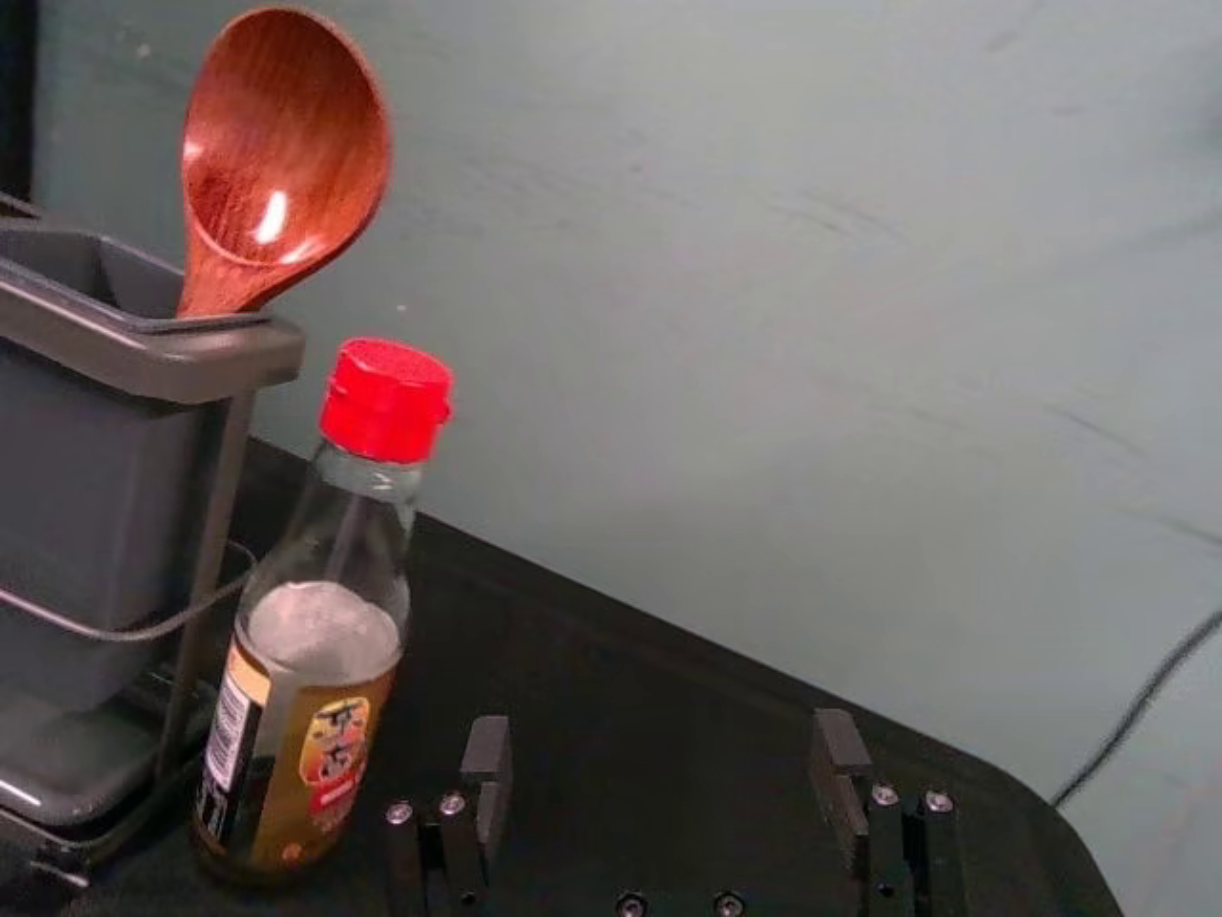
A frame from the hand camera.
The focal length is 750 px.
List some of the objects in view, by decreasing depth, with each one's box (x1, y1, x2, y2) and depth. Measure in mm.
wooden spoon: [178, 8, 391, 317]; 201 mm
bottle with red cap: [193, 338, 451, 885]; 195 mm
gray plastic utensil holder: [0, 218, 304, 711]; 179 mm

